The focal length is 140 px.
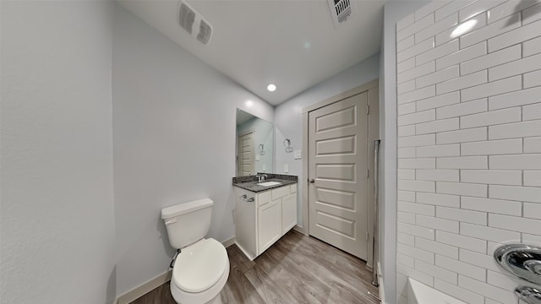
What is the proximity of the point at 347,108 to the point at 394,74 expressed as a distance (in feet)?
2.14

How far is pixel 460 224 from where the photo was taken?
73 centimetres

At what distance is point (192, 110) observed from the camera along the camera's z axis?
1406mm

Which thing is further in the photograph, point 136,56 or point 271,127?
point 271,127

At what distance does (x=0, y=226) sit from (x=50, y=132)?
13.0 inches

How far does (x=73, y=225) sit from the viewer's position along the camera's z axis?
1.89ft

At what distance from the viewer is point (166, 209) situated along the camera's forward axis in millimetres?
1185

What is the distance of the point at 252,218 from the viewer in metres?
1.46

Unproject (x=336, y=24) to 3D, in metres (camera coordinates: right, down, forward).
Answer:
(0.54, -1.04, 1.11)

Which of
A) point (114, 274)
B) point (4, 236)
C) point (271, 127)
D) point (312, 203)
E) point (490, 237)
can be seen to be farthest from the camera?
point (271, 127)

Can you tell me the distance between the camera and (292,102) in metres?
2.12

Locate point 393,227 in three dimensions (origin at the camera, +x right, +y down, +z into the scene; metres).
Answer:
(0.84, 0.52, 0.93)

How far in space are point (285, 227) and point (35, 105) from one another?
2.00m

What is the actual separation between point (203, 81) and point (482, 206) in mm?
2227

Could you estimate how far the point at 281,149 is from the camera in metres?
2.21

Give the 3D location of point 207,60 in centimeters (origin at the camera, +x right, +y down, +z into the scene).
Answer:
(-68, -99, 147)

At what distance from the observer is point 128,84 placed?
105cm

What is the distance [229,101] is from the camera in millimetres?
1741

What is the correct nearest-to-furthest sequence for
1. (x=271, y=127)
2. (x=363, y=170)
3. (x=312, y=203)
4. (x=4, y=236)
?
(x=4, y=236) → (x=363, y=170) → (x=312, y=203) → (x=271, y=127)

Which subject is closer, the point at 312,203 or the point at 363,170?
the point at 363,170

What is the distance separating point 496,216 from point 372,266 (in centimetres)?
109

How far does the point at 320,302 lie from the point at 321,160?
4.31 ft
